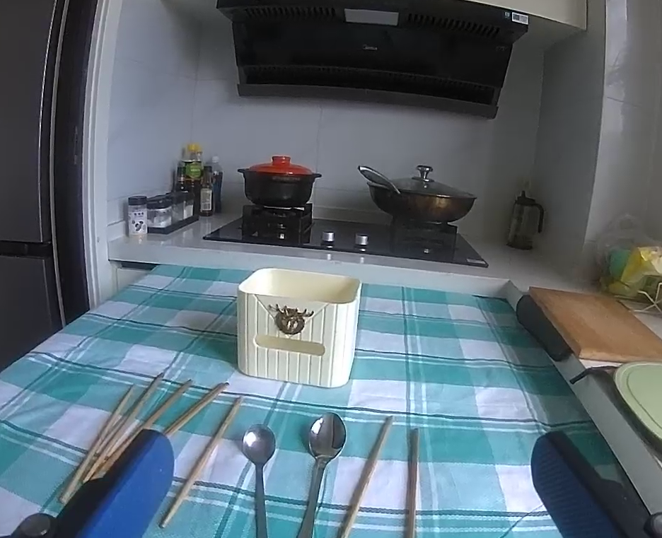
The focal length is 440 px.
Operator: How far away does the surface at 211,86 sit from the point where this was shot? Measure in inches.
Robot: 58.5 inches
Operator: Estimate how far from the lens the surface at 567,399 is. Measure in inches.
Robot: 22.2 inches
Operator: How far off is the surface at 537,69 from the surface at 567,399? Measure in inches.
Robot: 50.3 inches
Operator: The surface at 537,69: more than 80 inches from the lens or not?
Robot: no
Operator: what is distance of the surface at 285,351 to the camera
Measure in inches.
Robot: 22.7 inches
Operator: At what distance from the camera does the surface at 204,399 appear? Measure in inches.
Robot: 20.5 inches
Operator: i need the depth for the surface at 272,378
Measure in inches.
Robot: 23.2 inches
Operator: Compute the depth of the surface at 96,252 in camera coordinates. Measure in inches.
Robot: 39.8 inches
